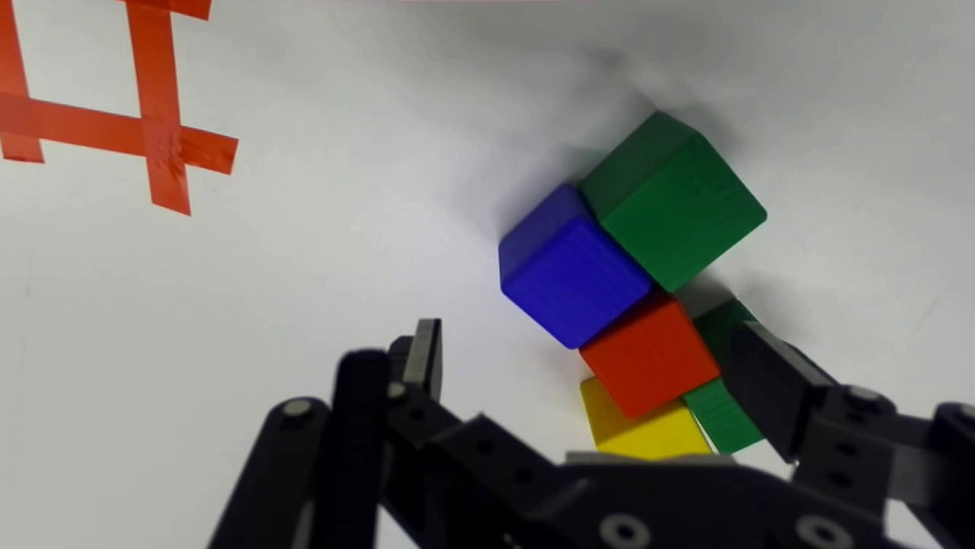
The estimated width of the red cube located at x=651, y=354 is 0.050 m.
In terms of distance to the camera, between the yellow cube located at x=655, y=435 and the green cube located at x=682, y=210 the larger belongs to the yellow cube.
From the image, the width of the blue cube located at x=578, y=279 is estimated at 0.064 m.
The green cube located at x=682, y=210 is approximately 0.050 m in width.
